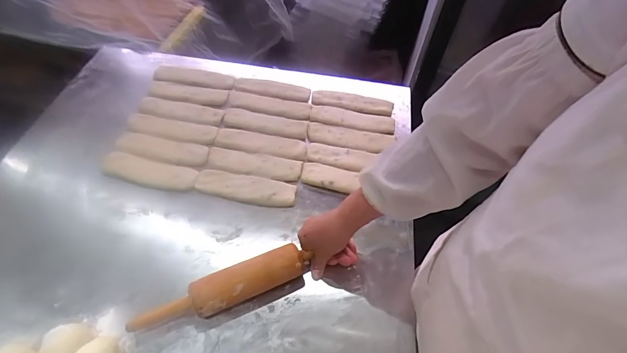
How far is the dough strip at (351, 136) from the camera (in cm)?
71.3
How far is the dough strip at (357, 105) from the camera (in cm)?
76.7
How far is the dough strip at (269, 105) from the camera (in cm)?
75.9
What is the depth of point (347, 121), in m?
0.736
